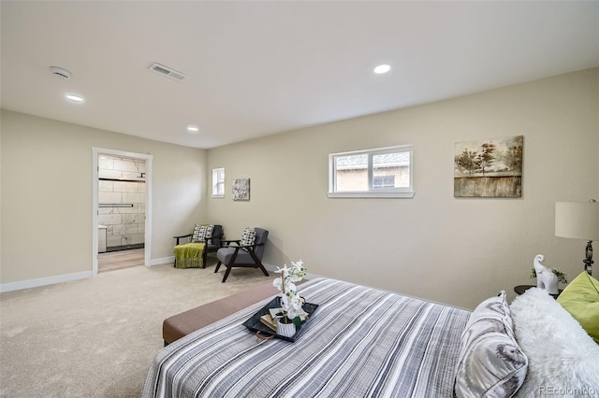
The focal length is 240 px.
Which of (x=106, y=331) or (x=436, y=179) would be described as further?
(x=436, y=179)

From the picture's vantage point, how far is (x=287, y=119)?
3703 mm

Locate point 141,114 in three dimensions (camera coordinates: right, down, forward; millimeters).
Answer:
(-2318, -1245, 3527)

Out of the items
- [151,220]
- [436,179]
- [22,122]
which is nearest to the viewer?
[436,179]

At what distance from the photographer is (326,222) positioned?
3.93 meters

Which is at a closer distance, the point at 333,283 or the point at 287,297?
the point at 287,297

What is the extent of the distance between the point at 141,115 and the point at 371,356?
163 inches

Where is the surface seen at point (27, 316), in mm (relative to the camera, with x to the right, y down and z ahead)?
(-3075, 1329, 2715)

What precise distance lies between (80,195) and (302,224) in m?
3.84

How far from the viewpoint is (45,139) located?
3.77 meters

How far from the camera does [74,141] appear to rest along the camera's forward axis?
4.04m

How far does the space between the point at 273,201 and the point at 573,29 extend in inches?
159

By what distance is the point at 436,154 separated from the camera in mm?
2973

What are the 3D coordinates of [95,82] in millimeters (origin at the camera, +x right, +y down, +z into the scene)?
(-2175, -1245, 2564)

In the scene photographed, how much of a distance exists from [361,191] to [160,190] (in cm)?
423

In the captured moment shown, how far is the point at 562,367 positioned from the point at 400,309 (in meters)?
0.97

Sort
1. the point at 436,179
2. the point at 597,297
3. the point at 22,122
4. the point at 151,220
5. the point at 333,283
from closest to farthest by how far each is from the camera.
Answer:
the point at 597,297, the point at 333,283, the point at 436,179, the point at 22,122, the point at 151,220

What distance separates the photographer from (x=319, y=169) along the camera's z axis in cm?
402

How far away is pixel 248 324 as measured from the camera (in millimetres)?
1426

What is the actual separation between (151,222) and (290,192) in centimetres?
308

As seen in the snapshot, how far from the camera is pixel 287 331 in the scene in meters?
1.32

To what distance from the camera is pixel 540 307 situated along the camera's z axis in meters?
1.06
